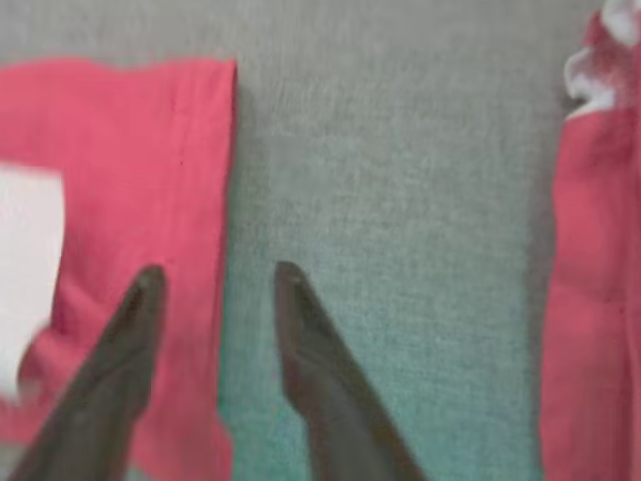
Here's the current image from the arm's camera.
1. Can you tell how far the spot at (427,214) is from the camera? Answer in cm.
Estimated at 14.5 centimetres.
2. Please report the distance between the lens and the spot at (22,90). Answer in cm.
13.5 centimetres or so.
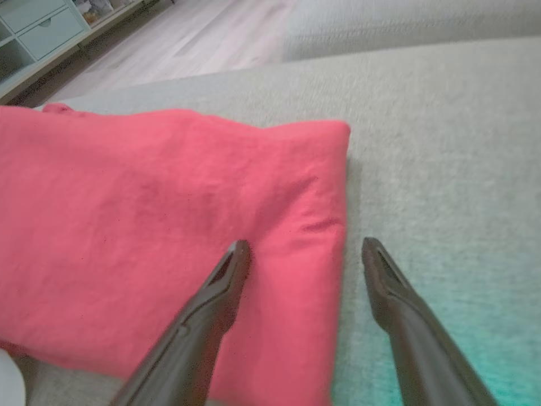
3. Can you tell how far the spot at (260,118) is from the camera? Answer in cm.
Estimated at 20.3 centimetres.
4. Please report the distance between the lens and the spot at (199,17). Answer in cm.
204.2 centimetres or so.
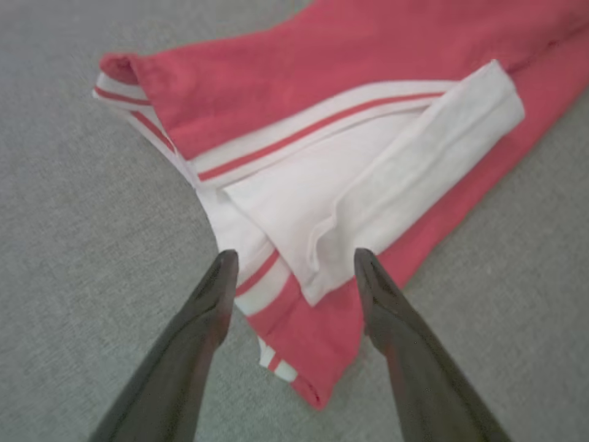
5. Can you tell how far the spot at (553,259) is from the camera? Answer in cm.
Estimated at 15.4 centimetres.
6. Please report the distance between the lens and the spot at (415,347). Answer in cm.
6.8 centimetres or so.
